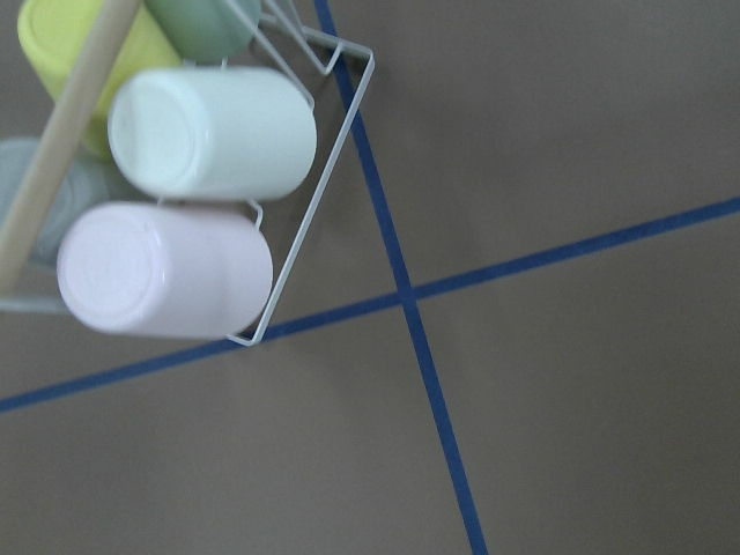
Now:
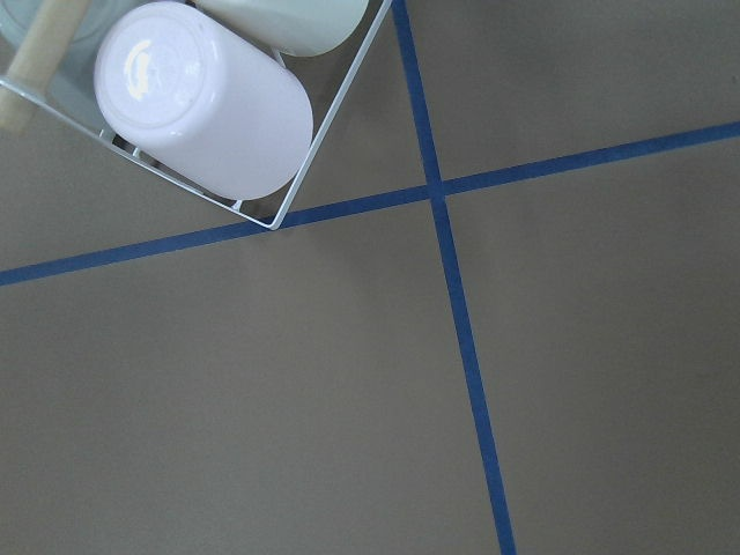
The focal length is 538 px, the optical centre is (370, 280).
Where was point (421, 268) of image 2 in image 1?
[398, 373]
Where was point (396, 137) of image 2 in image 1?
[365, 247]
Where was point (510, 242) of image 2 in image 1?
[482, 342]
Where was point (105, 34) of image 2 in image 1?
[66, 228]
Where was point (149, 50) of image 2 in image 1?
[101, 250]
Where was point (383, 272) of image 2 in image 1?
[362, 379]
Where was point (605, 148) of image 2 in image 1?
[568, 244]
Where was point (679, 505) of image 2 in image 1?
out of view
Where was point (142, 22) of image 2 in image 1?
[96, 222]
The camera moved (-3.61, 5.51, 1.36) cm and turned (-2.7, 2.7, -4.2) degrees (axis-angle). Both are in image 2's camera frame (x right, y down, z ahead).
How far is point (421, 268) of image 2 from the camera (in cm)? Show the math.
Match in image 1: (398, 373)
Lens distortion: small
Corrected for the turn = (398, 373) rotated by (2.7, -2.7, 4.2) degrees = (367, 348)
Parallax in y = 348 - 268 = 80 px
Pixels from centre = 348 - 280 = 68 px
Depth = (focal length × move down - pixels from centre × move ahead) / parallax = (538 × 5.51 - 68 × 1.36) / 80 = (2964.38 - 92.48) / 80 = 2871.9 / 80 = 35.9 cm
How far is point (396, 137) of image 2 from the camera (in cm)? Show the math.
Match in image 1: (365, 247)
Lens distortion: small
Corrected for the turn = (365, 247) rotated by (2.7, -2.7, 4.2) degrees = (343, 220)
Parallax in y = 220 - 137 = 83 px
Pixels from centre = 220 - 280 = -60 px
Depth = (focal length × move down - pixels from centre × move ahead) / parallax = (538 × 5.51 - (-60) × 1.36) / 83 = (2964.38 - (-81.6)) / 83 = 3045.98 / 83 = 36.7 cm
